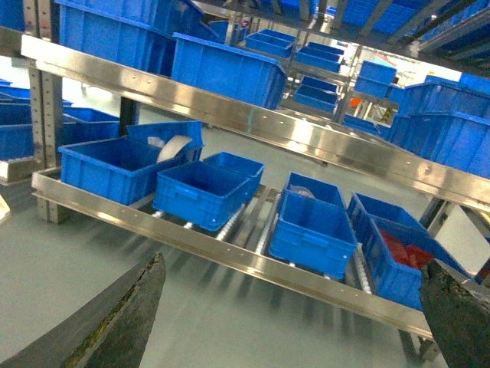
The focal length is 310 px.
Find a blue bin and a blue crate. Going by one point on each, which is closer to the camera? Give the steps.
Blue bin: at (314, 237), depth ≈ 122.2 cm
Blue crate: at (222, 69), depth ≈ 99.3 cm
Depths: 99.3 < 122.2
Closer: blue crate
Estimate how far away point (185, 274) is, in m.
1.55
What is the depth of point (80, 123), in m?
1.72
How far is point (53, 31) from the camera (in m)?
1.20
